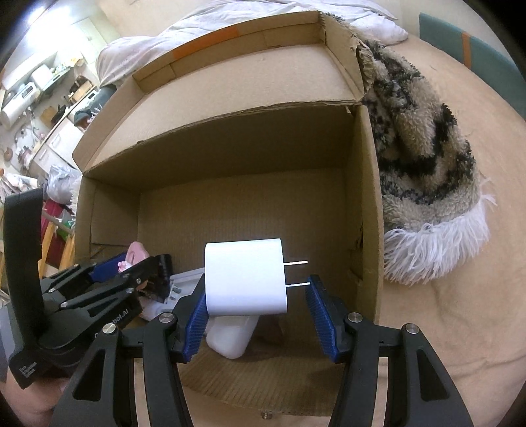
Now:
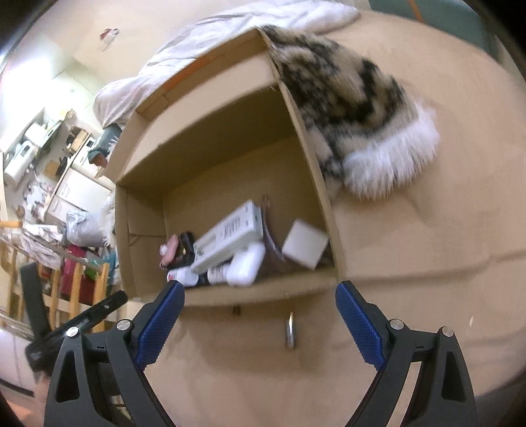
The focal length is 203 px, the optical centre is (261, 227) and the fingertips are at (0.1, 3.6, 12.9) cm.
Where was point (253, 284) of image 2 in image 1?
[237, 359]
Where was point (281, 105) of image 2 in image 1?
[348, 134]
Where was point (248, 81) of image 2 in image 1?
[302, 82]
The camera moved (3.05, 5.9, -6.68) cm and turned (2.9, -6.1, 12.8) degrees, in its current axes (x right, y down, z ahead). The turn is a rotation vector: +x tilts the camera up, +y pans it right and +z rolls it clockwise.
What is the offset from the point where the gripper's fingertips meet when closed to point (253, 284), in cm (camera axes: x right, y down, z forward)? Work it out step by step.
In image 1: (237, 359)
Lens distortion: too large to triangulate
Estimated depth ≈ 20.9 cm
Right of the camera ≈ -0.9 cm
Down from the camera ≈ 6.1 cm
Offset = (right, down, depth) - fingertips = (-0.9, 6.1, 20.9) - (0.1, 3.6, 12.9) = (-1.0, 2.5, 8.0) cm
Between the fingers? no
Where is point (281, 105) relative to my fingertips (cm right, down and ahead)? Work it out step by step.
In image 1: (348, 134)
Lens distortion: noticeable, but triangulation still works here
With the camera's turn undone = (348, 134) rotated by (-2.9, 6.1, -12.8) degrees = (349, 123)
Parallax in x = 349 - 281 = 68 px
Pixels from centre = 349 - 261 = 88 px
Depth = (focal length · move right - pixels from centre · move ahead) / parallax = (203 · 3.05 - 88 · (-6.68)) / 68 = (619.15 - (-587.84)) / 68 = 1206.99 / 68 = 17.7 cm
Right of the camera ≈ 2.1 cm
Down from the camera ≈ -12.3 cm
Offset = (right, down, depth) - fingertips = (2.1, -12.3, 17.7) - (0.1, 3.6, 12.9) = (2.0, -15.9, 4.8) cm
Between the fingers? no
